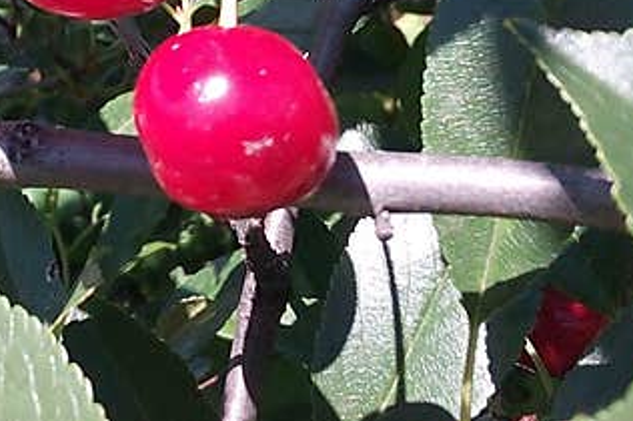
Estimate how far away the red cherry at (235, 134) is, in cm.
21.8
